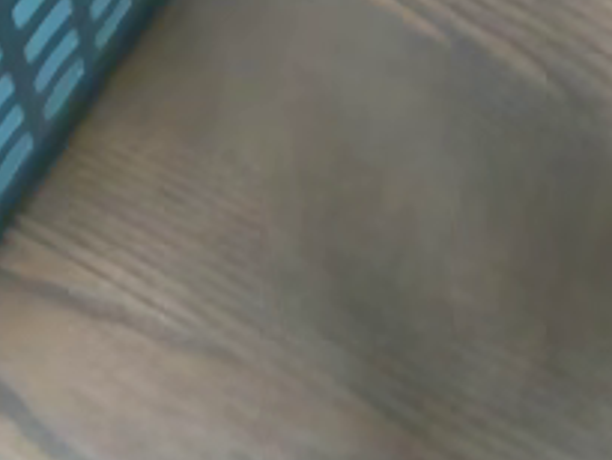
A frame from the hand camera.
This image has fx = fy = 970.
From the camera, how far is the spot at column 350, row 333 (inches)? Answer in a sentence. From where the picture was taken, the spot at column 350, row 333 is about 16.2 inches away.
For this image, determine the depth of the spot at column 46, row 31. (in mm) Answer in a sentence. The spot at column 46, row 31 has a depth from the camera of 355 millimeters.
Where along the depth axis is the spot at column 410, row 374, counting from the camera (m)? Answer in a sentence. The spot at column 410, row 374 sits 0.403 meters from the camera.
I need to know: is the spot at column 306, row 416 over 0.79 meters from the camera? no
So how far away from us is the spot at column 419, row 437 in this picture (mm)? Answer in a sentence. From the lens, the spot at column 419, row 437 is about 394 millimeters away.
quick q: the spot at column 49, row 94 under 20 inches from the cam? yes
